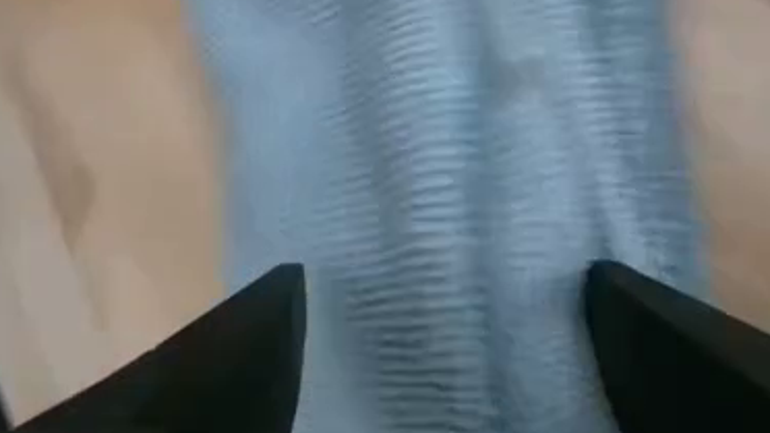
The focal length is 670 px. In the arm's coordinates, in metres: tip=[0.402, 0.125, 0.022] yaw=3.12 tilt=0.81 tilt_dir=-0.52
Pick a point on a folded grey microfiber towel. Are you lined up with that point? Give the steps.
Folded grey microfiber towel: pixel (441, 175)
Going straight down, the gripper lands at: (507, 278)
Offset right in the picture ≈ -0.012 m
Offset up in the picture ≈ 0.019 m
Picture right, in the arm's axes = (cos(yaw), sin(yaw)) = (cos(3.12), sin(3.12)) = (-1.000, 0.022)
Picture up, in the arm's axes = (-sin(yaw), cos(yaw)) = (-0.022, -1.000)
Move = offset right * picture right + offset up * picture up = -0.012 * (-1.000, 0.022) + 0.019 * (-0.022, -1.000) = (0.012, -0.019) m
Goal = tip + move = (0.402, 0.125) + (0.012, -0.019) = (0.414, 0.106) m
Length of the move = sqrt(0.012^2 + (-0.019)^2) = 0.022 m
Lined up (within 0.02 m)? 0.022 >= 0.02, so no
